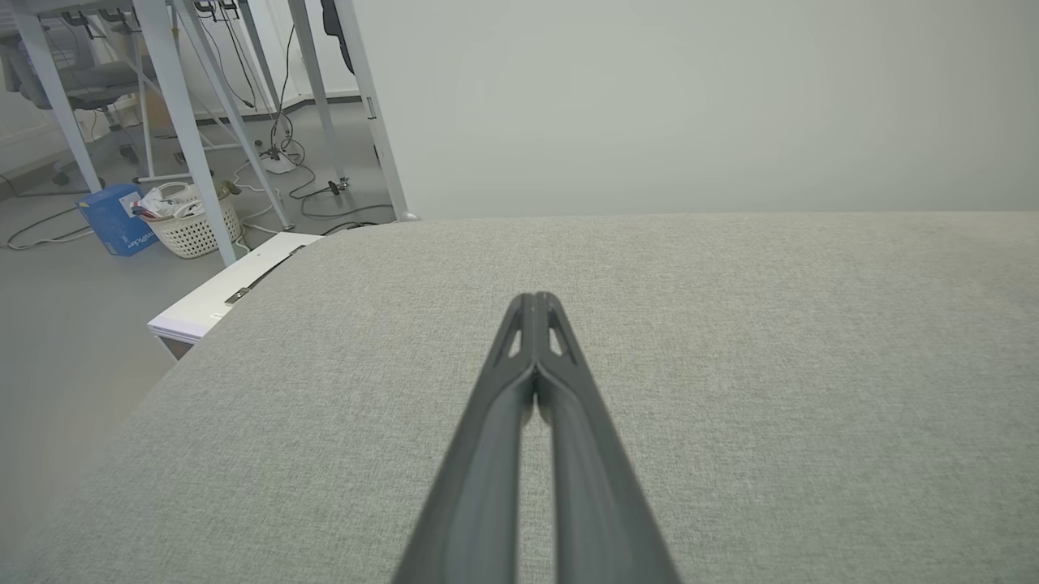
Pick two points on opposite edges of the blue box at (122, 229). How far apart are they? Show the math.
Actual size ~ 22.8 cm
Edges: (104, 189), (133, 253)
Apparent size = sqrt((133 - 104)**2 + (253 - 189)**2) = 70 px
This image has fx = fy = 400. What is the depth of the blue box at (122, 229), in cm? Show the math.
Depth = focal length * actual size / apparent size = 400 * 22.8 / 70 = 130.3 cm
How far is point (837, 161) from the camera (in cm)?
59.2
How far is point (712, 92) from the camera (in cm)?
56.7
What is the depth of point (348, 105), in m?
2.825
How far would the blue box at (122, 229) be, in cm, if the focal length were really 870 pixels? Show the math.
Depth = focal length * actual size / apparent size = 870 * 22.8 / 70 = 283.4 cm
